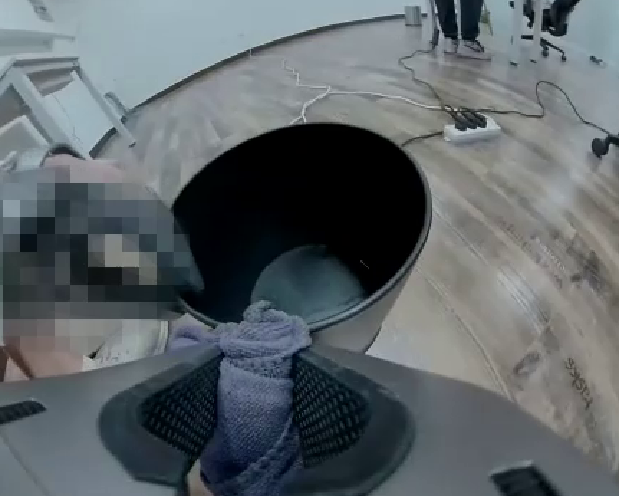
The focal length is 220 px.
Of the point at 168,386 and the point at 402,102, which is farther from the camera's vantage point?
the point at 402,102

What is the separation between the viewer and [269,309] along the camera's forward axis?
10.5cm

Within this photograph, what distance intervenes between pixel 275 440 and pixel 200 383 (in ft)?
0.178

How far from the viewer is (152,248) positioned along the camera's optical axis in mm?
114

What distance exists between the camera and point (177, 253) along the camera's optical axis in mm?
126

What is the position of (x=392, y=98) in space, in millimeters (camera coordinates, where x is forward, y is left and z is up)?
(774, -361, 587)

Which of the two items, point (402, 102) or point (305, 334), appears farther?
point (402, 102)

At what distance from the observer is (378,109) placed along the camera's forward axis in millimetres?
729

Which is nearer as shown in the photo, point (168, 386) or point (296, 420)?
point (168, 386)

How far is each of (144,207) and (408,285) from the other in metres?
0.382

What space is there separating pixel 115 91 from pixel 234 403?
376.5cm

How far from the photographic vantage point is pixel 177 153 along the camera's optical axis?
0.880 metres

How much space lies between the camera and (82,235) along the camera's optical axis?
0.082m

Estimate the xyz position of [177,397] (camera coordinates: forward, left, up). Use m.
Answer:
(0.059, 0.043, -0.054)

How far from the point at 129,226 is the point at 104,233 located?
1.7 cm

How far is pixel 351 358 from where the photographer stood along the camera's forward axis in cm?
8.8

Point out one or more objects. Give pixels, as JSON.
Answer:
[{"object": "trash bin", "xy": [422, 219]}]

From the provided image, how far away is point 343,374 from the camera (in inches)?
2.96
